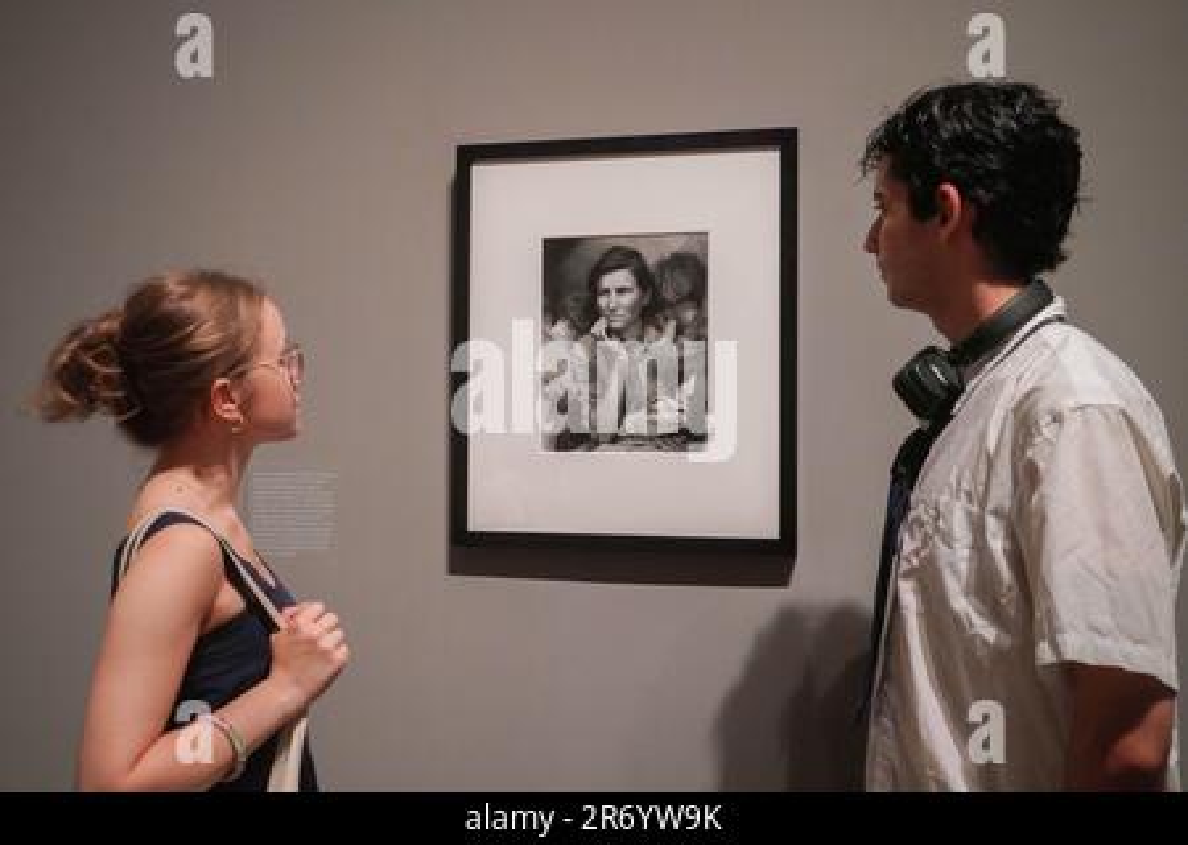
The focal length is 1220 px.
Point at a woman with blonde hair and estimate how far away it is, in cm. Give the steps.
Pixel: (191, 545)
Endpoints: (175, 275), (212, 788)
Size in the image = sqrt((212 - 175)^2 + (788 - 275)^2) = 514 px
Physical size ≈ 56.9 cm
Distance from the camera = focal length * physical size / size in the image = 1220 * 56.9 / 514 = 135.1 cm
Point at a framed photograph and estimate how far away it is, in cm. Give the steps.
Pixel: (627, 341)
Endpoints: (611, 547), (648, 135)
Size in the image = sqrt((648 - 611)^2 + (547 - 135)^2) = 414 px
Physical size ≈ 59.6 cm
Distance from the camera = focal length * physical size / size in the image = 1220 * 59.6 / 414 = 175.6 cm
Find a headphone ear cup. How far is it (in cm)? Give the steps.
Pixel: (930, 384)
Endpoints: (922, 418), (935, 347)
Size in the image = sqrt((935 - 922)^2 + (418 - 347)^2) = 72 px
Physical size ≈ 8.8 cm
Distance from the camera = focal length * physical size / size in the image = 1220 * 8.8 / 72 = 149.1 cm
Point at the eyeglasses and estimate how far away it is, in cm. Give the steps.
Pixel: (283, 365)
Endpoints: (225, 376), (304, 363)
Size in the image = sqrt((304 - 225)^2 + (376 - 363)^2) = 80 px
Physical size ≈ 9.6 cm
Distance from the camera = focal length * physical size / size in the image = 1220 * 9.6 / 80 = 146.4 cm
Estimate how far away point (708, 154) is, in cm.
173.7
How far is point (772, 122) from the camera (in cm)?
173.5
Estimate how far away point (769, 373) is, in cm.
172.4
